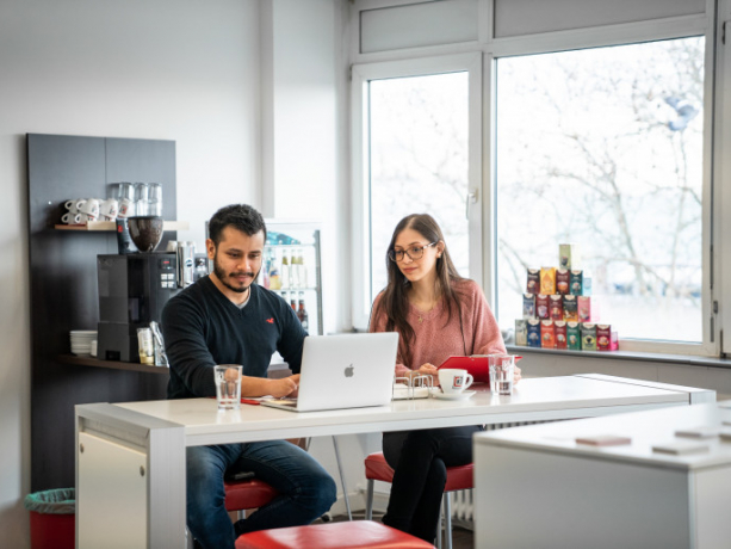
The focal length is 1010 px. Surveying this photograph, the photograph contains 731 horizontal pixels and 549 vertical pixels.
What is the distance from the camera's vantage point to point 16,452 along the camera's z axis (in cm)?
439

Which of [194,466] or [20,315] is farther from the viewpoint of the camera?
[20,315]

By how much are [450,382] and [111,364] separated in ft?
5.99

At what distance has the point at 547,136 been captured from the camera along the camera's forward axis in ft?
15.7

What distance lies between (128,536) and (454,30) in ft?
10.7

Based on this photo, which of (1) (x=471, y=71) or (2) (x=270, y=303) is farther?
(1) (x=471, y=71)

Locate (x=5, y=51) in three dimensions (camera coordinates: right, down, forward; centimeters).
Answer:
(-154, -95, 431)

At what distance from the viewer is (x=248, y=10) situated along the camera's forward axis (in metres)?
5.12

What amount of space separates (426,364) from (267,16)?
2.50 meters

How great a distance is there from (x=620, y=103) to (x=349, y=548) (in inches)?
114

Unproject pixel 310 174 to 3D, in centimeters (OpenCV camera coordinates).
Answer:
(-29, -52, 525)

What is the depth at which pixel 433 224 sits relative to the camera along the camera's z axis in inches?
143

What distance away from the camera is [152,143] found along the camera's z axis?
187 inches

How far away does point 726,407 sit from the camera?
6.17 ft

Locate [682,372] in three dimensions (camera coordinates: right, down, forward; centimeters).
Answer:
(132, 41, 417)

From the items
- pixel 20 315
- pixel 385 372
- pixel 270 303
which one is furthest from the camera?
pixel 20 315

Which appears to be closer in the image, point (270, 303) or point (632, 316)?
point (270, 303)

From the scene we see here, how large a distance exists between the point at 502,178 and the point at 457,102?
1.55 ft

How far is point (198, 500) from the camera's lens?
9.31 feet

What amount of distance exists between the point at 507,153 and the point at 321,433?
2594mm

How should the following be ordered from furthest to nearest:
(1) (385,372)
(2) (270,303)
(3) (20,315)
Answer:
(3) (20,315), (2) (270,303), (1) (385,372)

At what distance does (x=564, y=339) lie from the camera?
4.58 metres

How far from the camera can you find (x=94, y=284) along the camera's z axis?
4.56 meters
